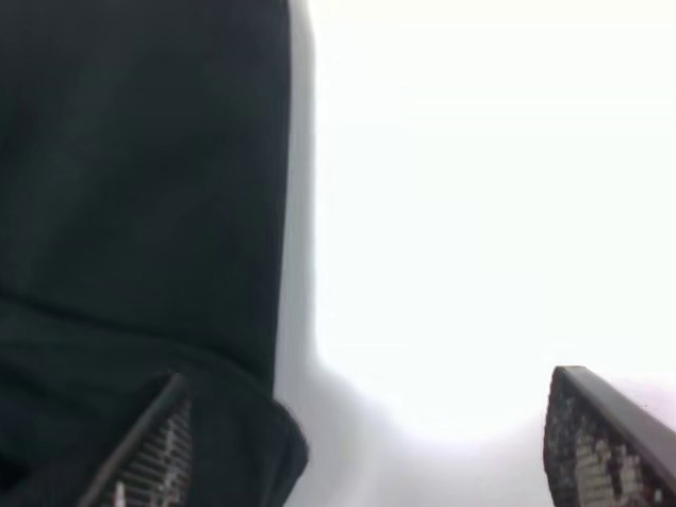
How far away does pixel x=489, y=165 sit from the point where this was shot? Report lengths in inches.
9.4 in
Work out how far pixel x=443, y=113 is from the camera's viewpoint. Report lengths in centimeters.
23.5 cm
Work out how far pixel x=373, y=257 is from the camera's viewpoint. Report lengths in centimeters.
23.8 cm
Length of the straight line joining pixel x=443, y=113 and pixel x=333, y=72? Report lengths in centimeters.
4.2 cm
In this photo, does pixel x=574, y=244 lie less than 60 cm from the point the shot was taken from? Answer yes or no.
yes
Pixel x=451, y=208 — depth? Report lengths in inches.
9.4 in
